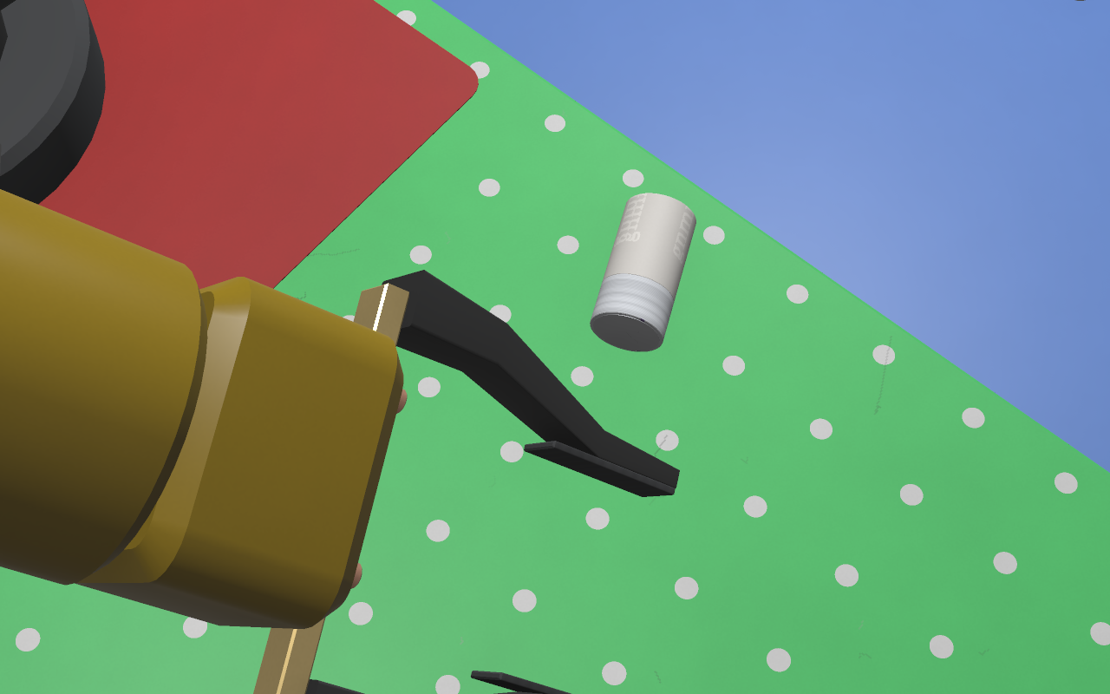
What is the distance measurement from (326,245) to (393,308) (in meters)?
0.284

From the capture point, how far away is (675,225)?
610mm

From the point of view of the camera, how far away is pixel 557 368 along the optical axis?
0.610 metres

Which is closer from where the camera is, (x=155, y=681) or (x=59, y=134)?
(x=155, y=681)

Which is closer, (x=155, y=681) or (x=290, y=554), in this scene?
(x=290, y=554)

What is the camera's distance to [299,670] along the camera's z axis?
0.332m

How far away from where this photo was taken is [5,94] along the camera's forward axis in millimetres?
616

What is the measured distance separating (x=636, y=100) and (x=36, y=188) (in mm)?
1155

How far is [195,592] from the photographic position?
305mm

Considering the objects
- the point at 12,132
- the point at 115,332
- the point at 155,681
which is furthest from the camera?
the point at 12,132

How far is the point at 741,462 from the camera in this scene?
59.5 cm

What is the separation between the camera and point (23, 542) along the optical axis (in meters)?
0.295

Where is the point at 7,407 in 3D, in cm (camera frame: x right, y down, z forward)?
(-8.8, 1.0, 28.1)

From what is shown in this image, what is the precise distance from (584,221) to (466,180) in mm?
47

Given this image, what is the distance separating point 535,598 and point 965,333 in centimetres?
112.1

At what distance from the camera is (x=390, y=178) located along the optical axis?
645 millimetres

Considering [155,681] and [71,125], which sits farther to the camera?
[71,125]

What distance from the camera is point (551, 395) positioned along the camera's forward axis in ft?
1.219

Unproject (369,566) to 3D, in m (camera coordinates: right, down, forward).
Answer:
(-0.061, 0.072, 0.575)

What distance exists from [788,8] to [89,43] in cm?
125.0

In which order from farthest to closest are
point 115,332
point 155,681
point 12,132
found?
point 12,132 → point 155,681 → point 115,332

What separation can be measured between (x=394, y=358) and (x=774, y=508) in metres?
0.286

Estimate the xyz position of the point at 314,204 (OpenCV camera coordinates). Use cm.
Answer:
(-8.8, -5.2, 63.9)
